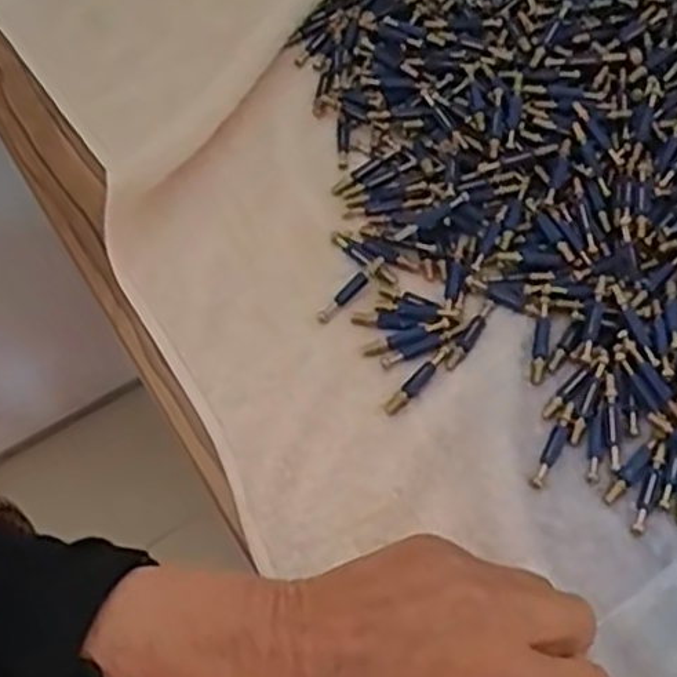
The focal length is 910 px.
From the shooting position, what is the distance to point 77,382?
1153 millimetres

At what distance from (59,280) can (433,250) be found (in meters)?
0.680

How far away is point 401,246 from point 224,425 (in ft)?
0.389

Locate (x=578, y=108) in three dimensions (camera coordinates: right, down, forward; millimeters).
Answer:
(119, -114, 445)

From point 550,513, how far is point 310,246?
0.541 ft

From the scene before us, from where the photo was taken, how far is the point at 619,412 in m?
0.376

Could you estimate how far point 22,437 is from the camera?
3.921 feet

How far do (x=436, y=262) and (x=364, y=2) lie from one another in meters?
0.185

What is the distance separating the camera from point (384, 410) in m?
0.390

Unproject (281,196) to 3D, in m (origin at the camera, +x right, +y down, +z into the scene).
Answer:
(-0.028, -0.069, 0.444)

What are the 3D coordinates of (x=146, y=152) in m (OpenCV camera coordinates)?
(-0.095, -0.092, 0.452)

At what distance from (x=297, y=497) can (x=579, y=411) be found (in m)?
0.124

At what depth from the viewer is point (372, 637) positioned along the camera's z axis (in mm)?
284

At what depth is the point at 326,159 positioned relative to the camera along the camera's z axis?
459 mm

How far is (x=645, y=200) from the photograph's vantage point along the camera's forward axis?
0.417 m

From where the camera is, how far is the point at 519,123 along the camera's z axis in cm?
44.6

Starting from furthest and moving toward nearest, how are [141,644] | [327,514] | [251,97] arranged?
1. [251,97]
2. [327,514]
3. [141,644]

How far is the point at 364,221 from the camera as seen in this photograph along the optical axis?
0.439m

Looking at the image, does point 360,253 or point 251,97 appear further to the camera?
point 251,97

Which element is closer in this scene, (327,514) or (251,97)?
(327,514)

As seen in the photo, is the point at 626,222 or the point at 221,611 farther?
the point at 626,222

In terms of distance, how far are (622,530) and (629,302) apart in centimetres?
10.1

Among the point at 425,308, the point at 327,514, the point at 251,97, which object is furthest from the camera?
the point at 251,97
